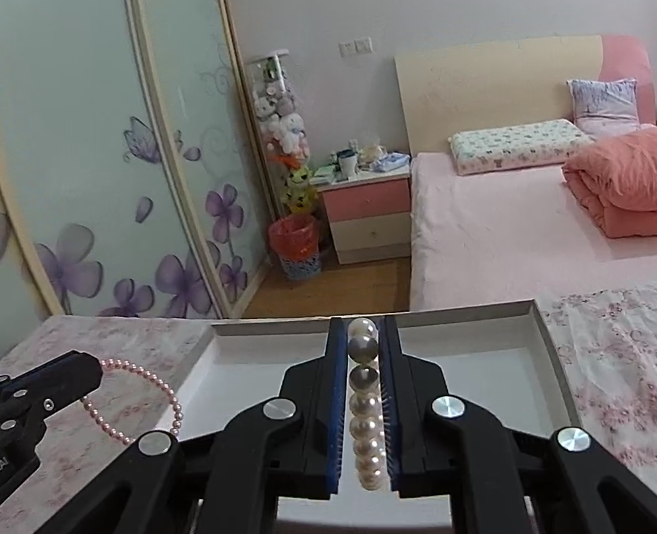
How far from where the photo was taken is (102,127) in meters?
1.18

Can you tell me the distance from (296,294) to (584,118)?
1722 mm

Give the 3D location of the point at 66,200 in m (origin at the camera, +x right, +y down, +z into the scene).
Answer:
(-0.796, -0.176, 1.031)

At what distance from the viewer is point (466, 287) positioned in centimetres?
96.8

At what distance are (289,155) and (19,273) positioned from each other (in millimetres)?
1540

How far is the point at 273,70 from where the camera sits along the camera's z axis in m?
1.92

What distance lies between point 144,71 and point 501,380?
1.61 metres

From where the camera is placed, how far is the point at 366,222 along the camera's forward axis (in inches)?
79.64

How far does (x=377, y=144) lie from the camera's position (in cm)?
216.2

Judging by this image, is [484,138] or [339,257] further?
[339,257]

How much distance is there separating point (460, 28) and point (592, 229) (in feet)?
4.50

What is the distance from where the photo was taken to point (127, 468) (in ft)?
0.20

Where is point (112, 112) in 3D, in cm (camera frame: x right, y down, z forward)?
(-77.9, -52.1, 122.0)

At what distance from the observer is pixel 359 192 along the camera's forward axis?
1.96 meters

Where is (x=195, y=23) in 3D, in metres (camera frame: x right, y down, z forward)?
(-0.688, -1.175, 1.673)

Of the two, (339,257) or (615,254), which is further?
(339,257)

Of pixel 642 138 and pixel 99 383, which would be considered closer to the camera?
pixel 99 383

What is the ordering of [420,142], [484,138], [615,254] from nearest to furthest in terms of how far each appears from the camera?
1. [615,254]
2. [484,138]
3. [420,142]

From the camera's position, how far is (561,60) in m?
1.66

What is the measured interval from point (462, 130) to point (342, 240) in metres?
0.85

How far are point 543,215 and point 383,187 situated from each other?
885 mm

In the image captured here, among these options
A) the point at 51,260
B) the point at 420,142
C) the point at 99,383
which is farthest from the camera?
the point at 420,142

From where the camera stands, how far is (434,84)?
6.198 feet
